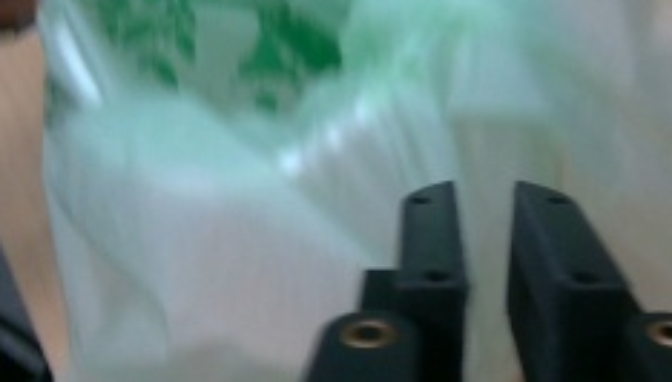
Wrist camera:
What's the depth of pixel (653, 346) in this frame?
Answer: 2.5 in
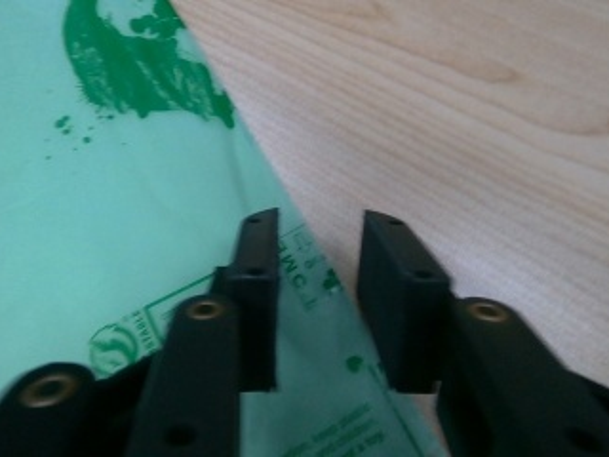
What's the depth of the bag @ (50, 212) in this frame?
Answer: 3.8 in
